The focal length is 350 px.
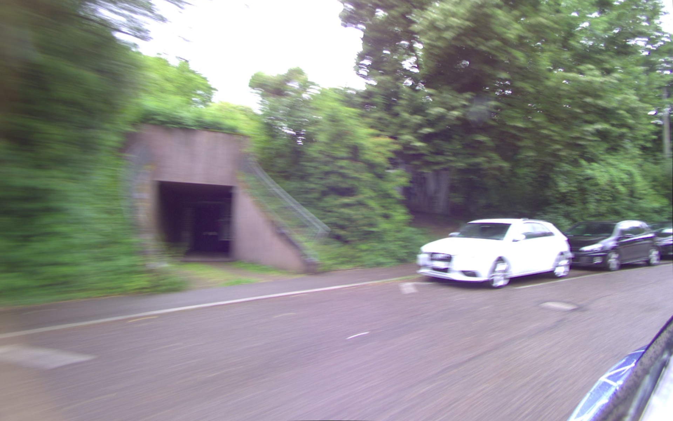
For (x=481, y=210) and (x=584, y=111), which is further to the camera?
(x=481, y=210)

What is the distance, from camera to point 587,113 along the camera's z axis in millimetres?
10661

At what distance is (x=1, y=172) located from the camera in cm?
526

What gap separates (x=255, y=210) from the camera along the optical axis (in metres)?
12.4

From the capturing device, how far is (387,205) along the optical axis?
1155 cm

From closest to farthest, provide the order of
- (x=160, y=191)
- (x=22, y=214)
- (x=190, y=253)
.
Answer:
(x=22, y=214)
(x=160, y=191)
(x=190, y=253)

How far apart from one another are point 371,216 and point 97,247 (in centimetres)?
700

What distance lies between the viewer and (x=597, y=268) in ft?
32.6

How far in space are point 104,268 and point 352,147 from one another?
7.57 m

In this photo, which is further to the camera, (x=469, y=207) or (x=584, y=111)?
(x=469, y=207)

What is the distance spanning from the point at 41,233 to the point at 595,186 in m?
20.8

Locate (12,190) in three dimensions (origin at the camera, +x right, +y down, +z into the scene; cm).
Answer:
(-500, -24, 543)

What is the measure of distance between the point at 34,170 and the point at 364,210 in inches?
288

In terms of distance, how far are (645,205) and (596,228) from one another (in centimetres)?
1013

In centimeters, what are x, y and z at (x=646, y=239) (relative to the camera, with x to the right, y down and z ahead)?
(963, 96, 1064)

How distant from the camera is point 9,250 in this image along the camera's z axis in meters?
5.52

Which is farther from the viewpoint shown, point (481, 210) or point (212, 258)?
point (481, 210)

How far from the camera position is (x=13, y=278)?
5.32 metres

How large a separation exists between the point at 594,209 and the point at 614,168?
250cm

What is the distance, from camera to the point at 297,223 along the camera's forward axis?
38.5 feet

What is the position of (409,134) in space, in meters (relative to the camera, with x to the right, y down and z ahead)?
(2.49, -2.22, 11.13)

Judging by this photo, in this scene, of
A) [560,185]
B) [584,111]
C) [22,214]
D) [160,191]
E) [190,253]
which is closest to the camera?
[22,214]

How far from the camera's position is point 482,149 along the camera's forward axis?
1197 cm
